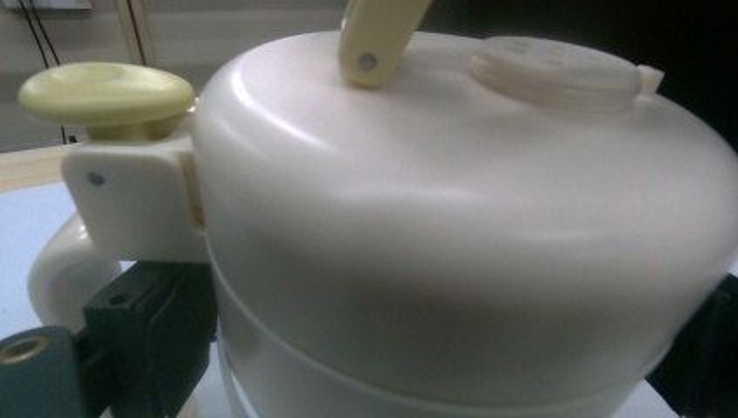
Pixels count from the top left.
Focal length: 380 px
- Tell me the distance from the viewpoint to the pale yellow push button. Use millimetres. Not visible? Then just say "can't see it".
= 56
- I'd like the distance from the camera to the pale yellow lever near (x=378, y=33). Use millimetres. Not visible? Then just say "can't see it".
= 58
